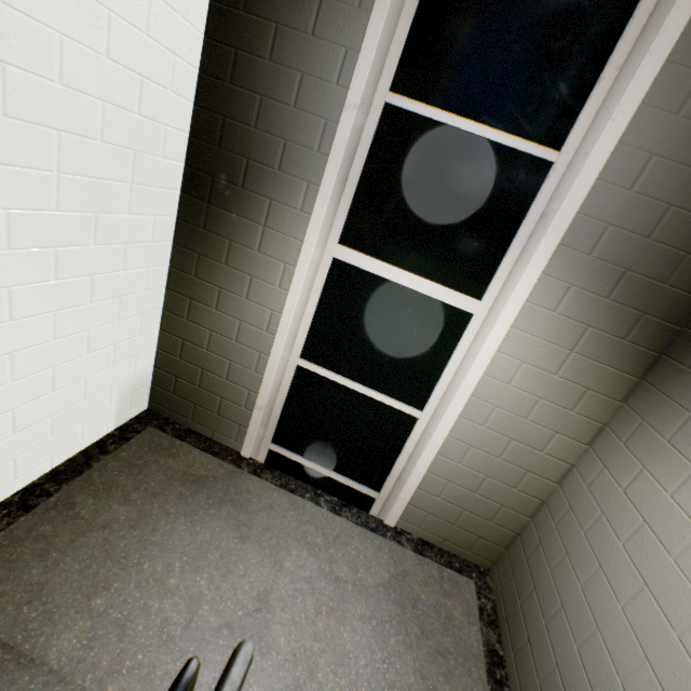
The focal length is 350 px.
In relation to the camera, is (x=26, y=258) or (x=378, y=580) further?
(x=378, y=580)

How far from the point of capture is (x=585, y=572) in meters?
1.78

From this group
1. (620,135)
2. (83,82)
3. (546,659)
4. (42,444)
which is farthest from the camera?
(42,444)

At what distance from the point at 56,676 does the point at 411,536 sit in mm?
2101

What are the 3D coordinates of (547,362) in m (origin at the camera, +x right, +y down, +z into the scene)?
(1.20, 0.10, 2.05)

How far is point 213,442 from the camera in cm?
280

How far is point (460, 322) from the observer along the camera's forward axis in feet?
7.47

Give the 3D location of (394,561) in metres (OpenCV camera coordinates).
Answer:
(0.34, 1.51, 2.41)

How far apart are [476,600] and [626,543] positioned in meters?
1.17

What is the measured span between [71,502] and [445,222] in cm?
277

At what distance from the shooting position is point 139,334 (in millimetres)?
2424

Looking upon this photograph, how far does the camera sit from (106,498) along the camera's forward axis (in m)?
2.11

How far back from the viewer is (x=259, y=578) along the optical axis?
2.01 metres

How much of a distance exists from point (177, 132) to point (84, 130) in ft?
1.95

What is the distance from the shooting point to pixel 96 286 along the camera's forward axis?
1923 millimetres

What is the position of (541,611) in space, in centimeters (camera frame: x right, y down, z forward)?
(111, 151, 196)

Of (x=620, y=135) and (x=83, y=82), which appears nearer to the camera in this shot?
(x=83, y=82)

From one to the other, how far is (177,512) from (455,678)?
186cm

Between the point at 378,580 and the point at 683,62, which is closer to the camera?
the point at 683,62

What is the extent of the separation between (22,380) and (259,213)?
1.54 m

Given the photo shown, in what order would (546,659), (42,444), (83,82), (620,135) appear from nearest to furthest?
1. (83,82)
2. (620,135)
3. (546,659)
4. (42,444)

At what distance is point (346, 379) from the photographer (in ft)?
8.45

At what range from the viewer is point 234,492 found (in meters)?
2.46
